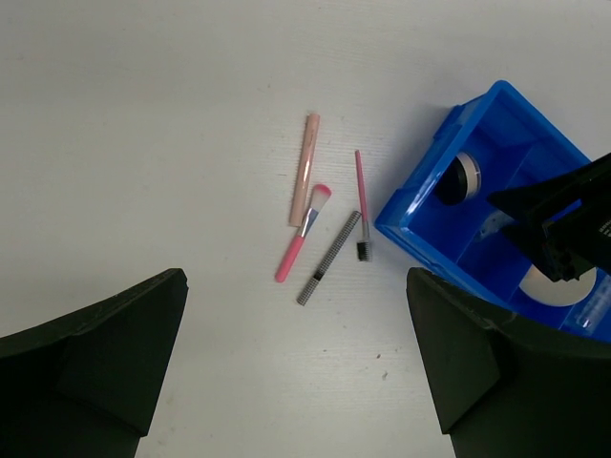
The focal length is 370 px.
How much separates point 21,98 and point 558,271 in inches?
22.27

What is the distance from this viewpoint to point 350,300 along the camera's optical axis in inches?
17.97

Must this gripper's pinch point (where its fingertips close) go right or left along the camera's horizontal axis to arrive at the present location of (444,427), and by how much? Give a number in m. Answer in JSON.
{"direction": "right", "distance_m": 0.047}

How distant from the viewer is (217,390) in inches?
16.99

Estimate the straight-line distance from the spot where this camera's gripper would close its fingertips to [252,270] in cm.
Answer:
28.8

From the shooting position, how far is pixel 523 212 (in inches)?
13.98

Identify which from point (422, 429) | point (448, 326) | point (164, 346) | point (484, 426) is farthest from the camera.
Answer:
point (422, 429)

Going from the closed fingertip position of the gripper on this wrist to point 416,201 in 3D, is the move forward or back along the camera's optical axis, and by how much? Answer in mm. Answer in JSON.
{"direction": "forward", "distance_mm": 227}

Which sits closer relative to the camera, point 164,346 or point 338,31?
point 164,346

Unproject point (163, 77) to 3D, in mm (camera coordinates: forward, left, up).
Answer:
(399, 155, 168)

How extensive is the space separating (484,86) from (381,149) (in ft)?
0.53

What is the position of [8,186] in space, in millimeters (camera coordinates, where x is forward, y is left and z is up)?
(377, 306, 49)

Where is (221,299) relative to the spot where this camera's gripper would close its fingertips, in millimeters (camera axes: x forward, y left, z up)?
(277, 93, -58)

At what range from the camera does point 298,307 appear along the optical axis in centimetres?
44.4

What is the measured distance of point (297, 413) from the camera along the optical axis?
45.2 centimetres

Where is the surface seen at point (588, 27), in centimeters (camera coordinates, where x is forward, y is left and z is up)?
(49.5, -37.5, 27.7)

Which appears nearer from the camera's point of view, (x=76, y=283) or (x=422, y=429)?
(x=76, y=283)

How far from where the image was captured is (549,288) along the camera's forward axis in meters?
0.45

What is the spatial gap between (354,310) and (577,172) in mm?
273

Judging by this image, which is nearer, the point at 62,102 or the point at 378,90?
the point at 62,102

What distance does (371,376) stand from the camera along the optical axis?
0.47 metres

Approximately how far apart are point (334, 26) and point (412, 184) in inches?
8.09

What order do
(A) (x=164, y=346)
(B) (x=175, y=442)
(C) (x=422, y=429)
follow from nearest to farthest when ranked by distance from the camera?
1. (A) (x=164, y=346)
2. (B) (x=175, y=442)
3. (C) (x=422, y=429)

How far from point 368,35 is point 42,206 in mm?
407

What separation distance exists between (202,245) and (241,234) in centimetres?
4.4

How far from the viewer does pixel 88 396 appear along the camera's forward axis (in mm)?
86

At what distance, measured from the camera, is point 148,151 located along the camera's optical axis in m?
0.40
